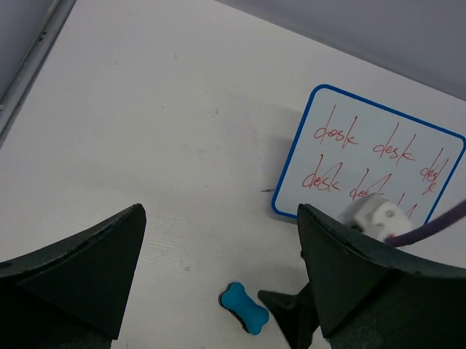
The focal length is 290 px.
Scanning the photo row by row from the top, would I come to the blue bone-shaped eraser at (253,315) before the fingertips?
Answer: No.
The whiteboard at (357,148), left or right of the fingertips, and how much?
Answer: Around 20 centimeters to the right.
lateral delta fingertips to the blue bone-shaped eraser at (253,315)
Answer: That's 3 centimeters to the right.
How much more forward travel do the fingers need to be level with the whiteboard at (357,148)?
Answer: 24 centimeters in the pointing direction.
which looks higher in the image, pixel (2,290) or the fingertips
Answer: In the image, the fingertips appear higher than pixel (2,290).
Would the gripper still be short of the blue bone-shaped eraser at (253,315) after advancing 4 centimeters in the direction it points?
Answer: No
